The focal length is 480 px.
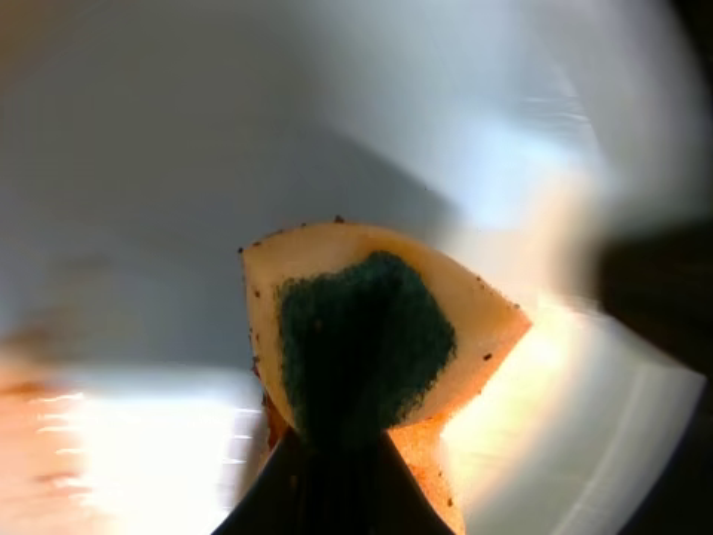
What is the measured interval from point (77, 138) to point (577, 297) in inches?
4.63

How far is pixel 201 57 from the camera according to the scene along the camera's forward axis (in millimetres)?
93

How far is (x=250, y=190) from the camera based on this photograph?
0.102 metres

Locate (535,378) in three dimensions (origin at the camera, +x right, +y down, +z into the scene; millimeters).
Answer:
(45, 28, 124)

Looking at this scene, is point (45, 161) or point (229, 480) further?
point (229, 480)

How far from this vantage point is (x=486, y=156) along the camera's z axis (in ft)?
0.354

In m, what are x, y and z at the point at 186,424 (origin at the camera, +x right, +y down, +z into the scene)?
(-0.041, 0.038, 0.114)

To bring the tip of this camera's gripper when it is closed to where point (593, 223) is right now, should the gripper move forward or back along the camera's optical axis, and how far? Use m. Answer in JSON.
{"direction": "forward", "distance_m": 0.020}

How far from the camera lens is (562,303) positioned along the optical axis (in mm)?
120

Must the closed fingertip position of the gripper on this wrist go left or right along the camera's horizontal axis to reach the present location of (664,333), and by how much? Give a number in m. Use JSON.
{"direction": "right", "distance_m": 0.071}

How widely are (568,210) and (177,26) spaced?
9.3 centimetres

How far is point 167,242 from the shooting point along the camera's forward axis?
0.102 metres

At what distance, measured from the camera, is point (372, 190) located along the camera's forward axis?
106 mm

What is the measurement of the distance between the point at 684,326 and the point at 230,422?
0.101 meters

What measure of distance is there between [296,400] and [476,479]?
76 mm

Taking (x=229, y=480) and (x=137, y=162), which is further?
(x=229, y=480)

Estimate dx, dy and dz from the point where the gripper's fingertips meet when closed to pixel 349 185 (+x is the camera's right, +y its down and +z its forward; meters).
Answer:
(0.004, -0.052, 0.010)

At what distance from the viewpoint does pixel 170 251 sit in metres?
0.102

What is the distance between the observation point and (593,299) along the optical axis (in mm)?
122

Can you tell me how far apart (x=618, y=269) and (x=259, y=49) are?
93mm

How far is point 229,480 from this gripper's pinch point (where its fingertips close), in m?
0.041

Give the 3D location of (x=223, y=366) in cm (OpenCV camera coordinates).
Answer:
(-3.1, 2.3, 11.1)

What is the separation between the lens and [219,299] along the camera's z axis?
106 mm
